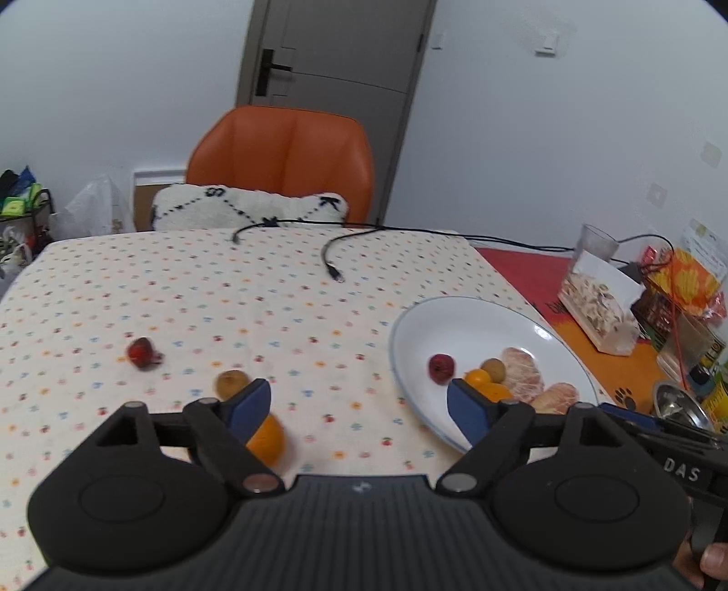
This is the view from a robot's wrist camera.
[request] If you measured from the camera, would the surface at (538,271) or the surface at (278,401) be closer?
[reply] the surface at (278,401)
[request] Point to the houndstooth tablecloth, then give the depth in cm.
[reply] can't see any houndstooth tablecloth
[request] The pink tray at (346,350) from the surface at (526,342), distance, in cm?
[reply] pink tray not found
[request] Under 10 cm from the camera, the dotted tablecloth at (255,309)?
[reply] no
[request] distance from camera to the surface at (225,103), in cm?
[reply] approx. 129 cm
